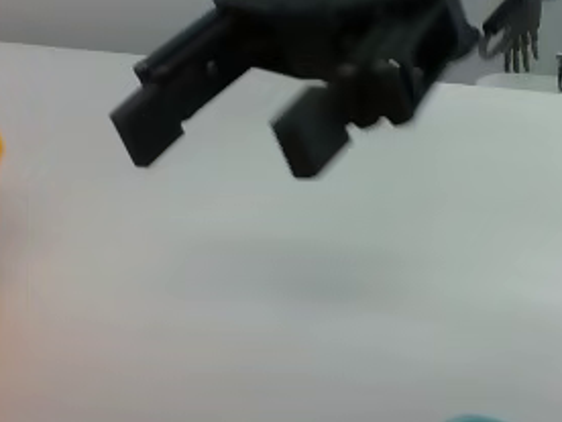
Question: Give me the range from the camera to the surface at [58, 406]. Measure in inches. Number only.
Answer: 17.5

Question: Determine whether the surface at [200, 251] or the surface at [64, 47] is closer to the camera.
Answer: surface at [200, 251]

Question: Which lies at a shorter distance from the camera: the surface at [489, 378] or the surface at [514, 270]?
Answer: surface at [489, 378]

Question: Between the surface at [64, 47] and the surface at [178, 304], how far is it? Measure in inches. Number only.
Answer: 15.5

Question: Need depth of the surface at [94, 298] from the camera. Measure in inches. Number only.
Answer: 20.4

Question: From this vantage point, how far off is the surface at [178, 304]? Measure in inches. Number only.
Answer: 20.3

